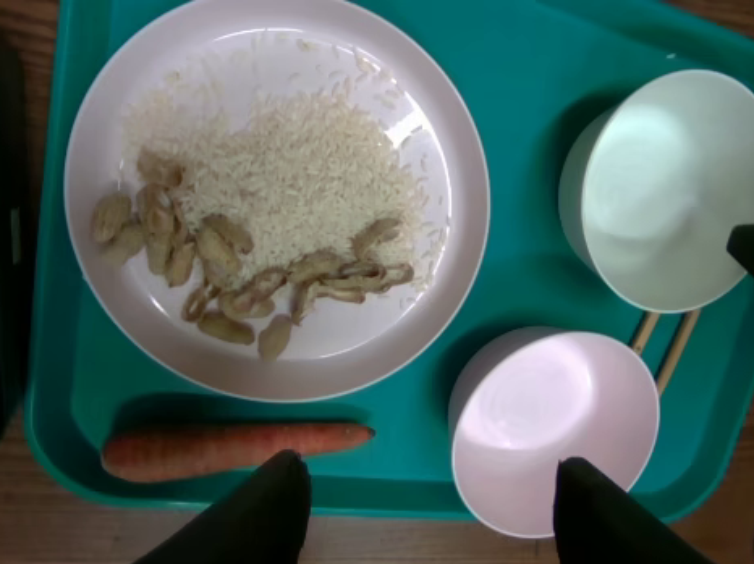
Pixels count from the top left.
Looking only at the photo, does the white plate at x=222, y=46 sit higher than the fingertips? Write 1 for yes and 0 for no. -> 1
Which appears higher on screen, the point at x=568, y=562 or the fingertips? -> the fingertips
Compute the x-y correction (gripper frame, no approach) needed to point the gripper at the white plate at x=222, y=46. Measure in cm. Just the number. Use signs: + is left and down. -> (9.1, -6.9)
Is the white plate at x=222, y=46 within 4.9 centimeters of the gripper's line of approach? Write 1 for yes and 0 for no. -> 0
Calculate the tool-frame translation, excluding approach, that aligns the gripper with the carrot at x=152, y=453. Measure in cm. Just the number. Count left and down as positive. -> (13.2, 10.4)
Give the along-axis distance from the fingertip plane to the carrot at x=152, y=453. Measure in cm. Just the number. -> 11.6
